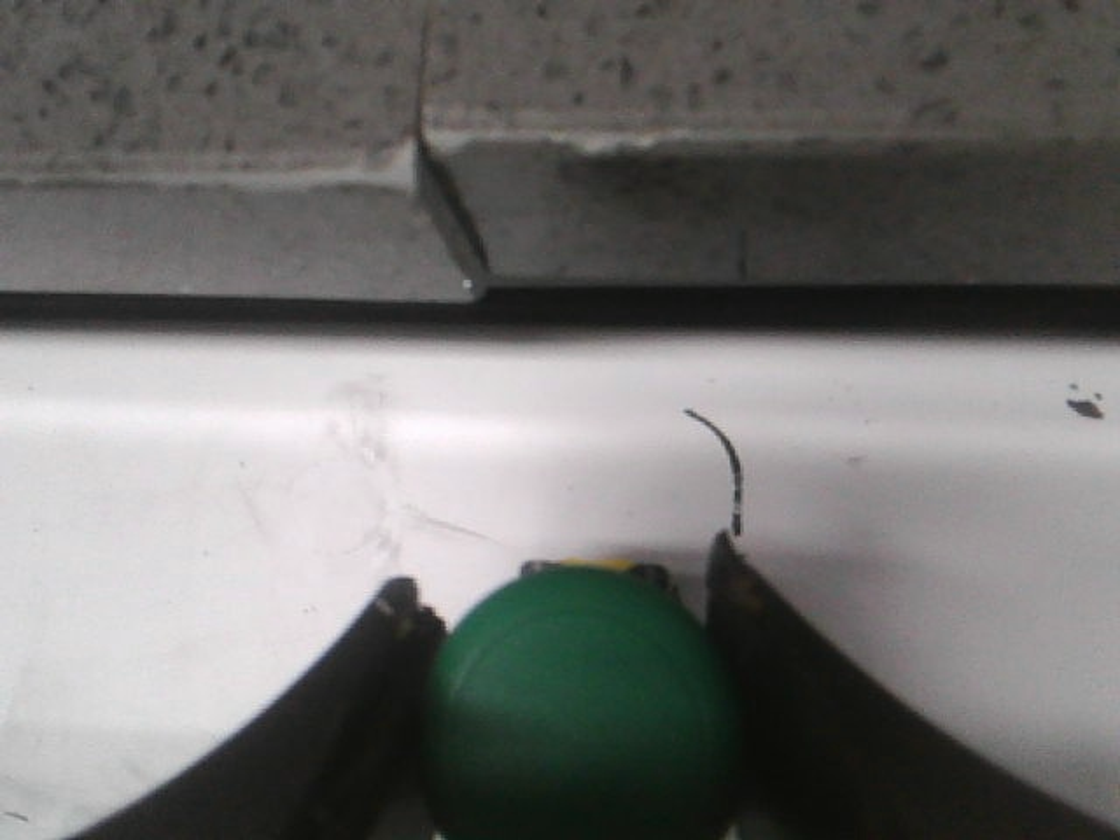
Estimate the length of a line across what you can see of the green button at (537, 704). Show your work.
Physical span ≈ 3.5 cm
Edge pixels: (427, 704), (735, 704)
Span in the image = 735 - 427 = 308 px
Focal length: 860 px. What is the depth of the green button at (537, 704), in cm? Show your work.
Distance from the camera = focal length × physical span / span in the image = 860 × 3.5 / 308 = 9.8 cm
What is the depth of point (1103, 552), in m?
0.17
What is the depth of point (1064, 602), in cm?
16.6
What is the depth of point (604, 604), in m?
0.10
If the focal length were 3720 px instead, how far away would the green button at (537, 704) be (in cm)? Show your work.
Distance from the camera = focal length × physical span / span in the image = 3720 × 3.5 / 308 = 42.3 cm
